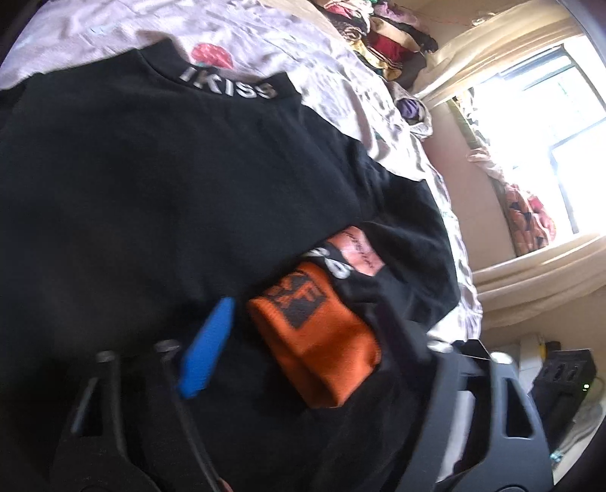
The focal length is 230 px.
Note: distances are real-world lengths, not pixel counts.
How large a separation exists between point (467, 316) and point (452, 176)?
136.8 centimetres

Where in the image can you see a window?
[549, 125]

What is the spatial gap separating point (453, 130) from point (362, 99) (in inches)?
56.69

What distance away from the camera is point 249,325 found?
0.116 meters

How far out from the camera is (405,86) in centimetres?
133.6

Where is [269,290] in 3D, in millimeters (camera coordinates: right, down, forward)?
(-18, 27, 128)

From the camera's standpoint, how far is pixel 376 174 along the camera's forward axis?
0.263 m

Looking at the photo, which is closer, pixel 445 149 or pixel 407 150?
pixel 407 150

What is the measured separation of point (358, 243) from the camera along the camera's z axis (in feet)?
0.625

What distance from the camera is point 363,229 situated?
0.204 meters

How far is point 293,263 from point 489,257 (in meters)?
1.615

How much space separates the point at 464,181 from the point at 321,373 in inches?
67.04

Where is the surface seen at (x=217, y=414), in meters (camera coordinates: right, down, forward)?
(-0.041, 0.083, 0.084)

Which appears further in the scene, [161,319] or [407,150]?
[407,150]

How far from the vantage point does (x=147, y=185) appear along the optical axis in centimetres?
9.9

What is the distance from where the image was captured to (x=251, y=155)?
0.490ft

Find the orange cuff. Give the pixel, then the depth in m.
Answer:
(322, 341), 0.118 m

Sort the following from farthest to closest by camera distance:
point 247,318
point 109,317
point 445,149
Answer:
point 445,149, point 247,318, point 109,317

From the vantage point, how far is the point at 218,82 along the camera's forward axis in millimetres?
149
